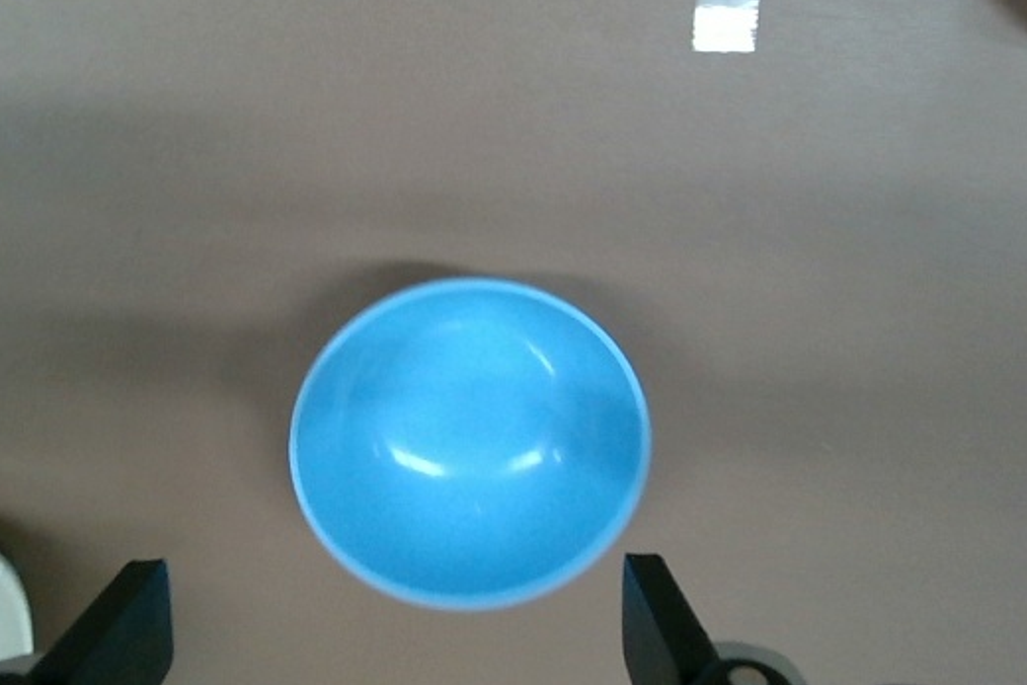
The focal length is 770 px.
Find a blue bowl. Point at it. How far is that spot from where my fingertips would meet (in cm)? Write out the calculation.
Where the fingertips would meet: at (400, 572), depth ≈ 16.4 cm
Blue bowl: at (471, 443), depth ≈ 33.8 cm
Forward = object depth − fingertip depth = 33.8 − 16.4 = 17.4 cm
Right of the fingertips ≈ 2.0 cm
Down from the fingertips ≈ 0.8 cm
Total distance = √(forward² + right² + down²) = √(17.4² + 2.0² + 0.8²) = 17.5 cm
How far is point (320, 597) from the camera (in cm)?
36.5
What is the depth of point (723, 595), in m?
0.372
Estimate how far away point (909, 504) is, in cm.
36.3
